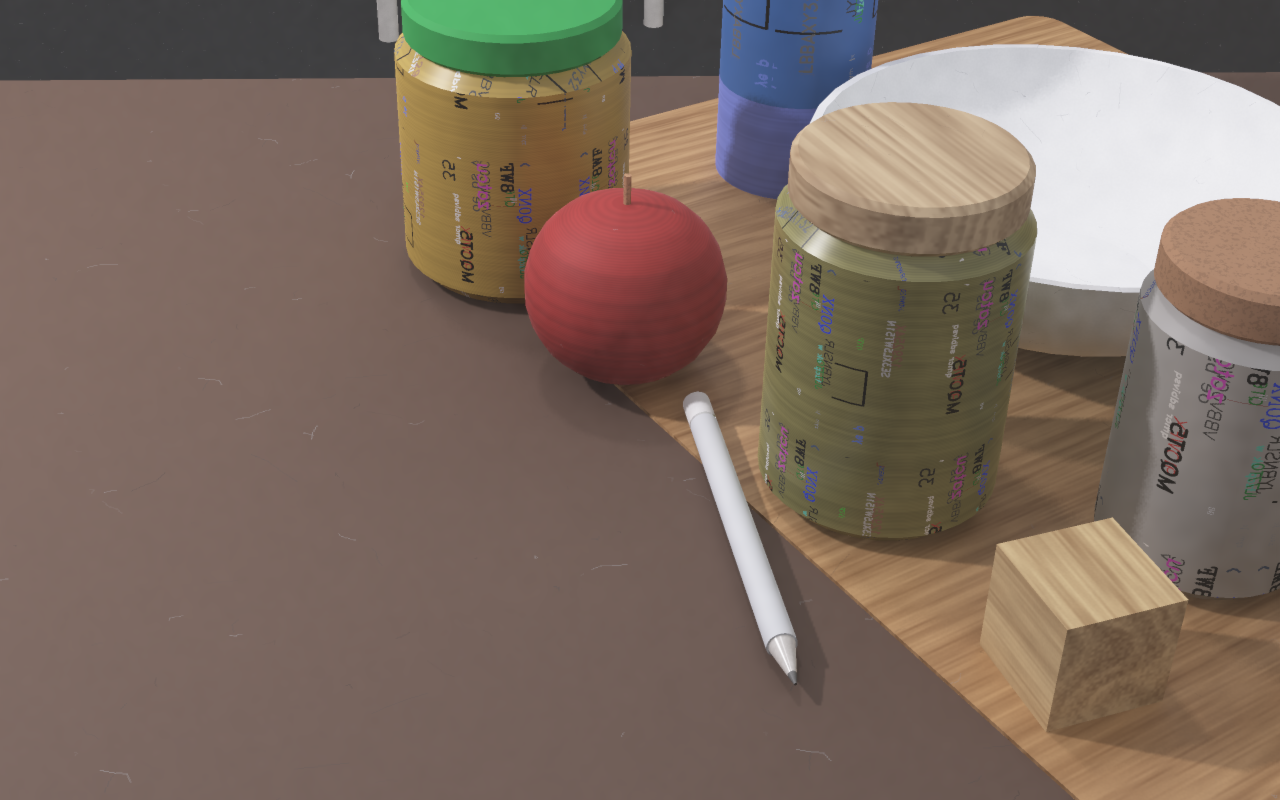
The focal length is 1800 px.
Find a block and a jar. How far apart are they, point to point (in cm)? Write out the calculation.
Block: pixel (1081, 623), depth ≈ 45.9 cm
Jar: pixel (894, 317), depth ≈ 49.0 cm
Difference in the image plane ≈ 9.1 cm
Depth difference = 49.0 - 45.9 = 3.1 cm
Straight-line distance = √(difference in the image plane² + depth difference²) = √(9.1² + 3.1²) = 9.6 cm
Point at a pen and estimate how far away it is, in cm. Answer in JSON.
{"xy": [742, 534], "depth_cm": 52.9}
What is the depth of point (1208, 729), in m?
0.479
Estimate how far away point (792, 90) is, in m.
0.691
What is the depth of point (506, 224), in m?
0.623
